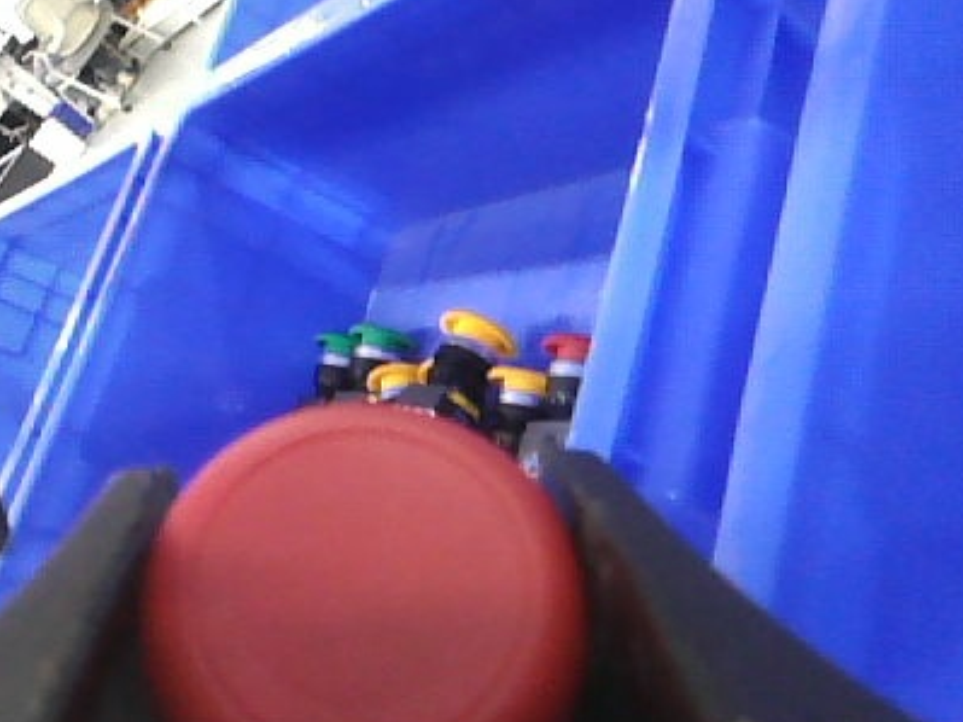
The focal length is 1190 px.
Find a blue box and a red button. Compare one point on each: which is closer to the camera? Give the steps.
Blue box: at (918, 510), depth ≈ 24.5 cm
Red button: at (368, 595), depth ≈ 9.7 cm
Compare the depths: 9.7 < 24.5
Closer: red button
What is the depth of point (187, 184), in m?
0.691
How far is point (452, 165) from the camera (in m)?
0.641
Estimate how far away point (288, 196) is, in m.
0.720
